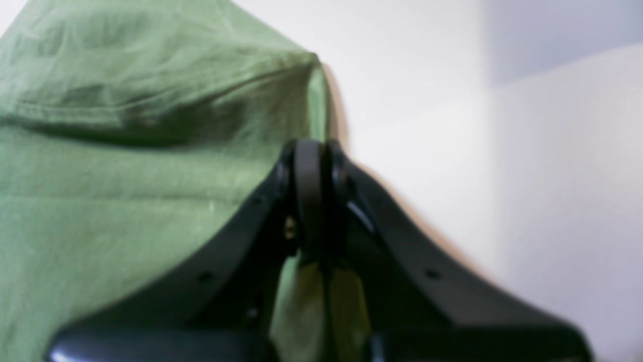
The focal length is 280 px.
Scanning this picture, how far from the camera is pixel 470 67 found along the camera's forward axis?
0.117m

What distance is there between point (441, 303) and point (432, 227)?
6.0 cm

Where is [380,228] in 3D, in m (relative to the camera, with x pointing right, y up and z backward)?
(0.015, -0.012, -0.072)

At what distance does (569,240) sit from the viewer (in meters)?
0.099

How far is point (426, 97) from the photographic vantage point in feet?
0.383

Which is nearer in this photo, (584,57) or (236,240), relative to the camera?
(236,240)

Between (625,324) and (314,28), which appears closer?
(625,324)

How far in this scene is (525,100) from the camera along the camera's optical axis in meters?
0.112

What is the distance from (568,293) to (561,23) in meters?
0.112

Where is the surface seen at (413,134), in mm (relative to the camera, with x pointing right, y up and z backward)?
(37, 19, -114)

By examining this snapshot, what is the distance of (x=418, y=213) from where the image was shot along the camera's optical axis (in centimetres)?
10.7

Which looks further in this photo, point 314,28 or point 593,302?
point 314,28

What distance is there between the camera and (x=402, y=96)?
0.118m

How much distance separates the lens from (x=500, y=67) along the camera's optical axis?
116 mm

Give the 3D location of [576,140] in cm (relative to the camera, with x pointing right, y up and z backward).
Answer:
(9.9, 1.6, -10.6)

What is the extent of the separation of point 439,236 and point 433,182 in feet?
0.069

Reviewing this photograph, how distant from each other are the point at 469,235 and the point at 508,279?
0.020 metres

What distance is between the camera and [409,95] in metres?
0.118

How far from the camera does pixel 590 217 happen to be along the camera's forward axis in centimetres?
10.0

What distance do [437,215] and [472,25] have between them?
0.087 meters

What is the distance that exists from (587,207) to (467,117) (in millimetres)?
54
